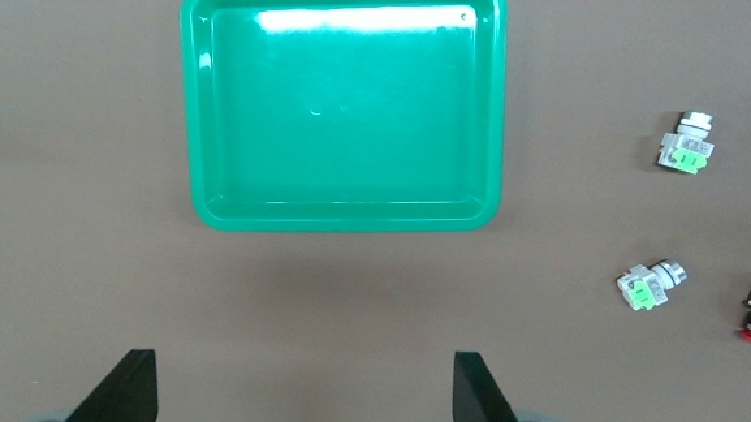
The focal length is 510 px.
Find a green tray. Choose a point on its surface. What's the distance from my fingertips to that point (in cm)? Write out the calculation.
Where the fingertips would meet: pixel (306, 363), depth ≈ 16.4 cm
Green tray: pixel (198, 116), depth ≈ 53.4 cm
Ahead = object depth − fingertip depth = 53.4 − 16.4 = 37.0 cm
Right of the fingertips ≈ -13.8 cm
Down from the fingertips ≈ -12.1 cm
Distance = √(ahead² + right² + down²) = √(37.0² + (-13.8)² + (-12.1)²) = 41.3 cm
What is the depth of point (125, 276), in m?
0.602
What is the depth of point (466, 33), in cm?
53.0
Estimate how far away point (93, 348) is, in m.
0.622
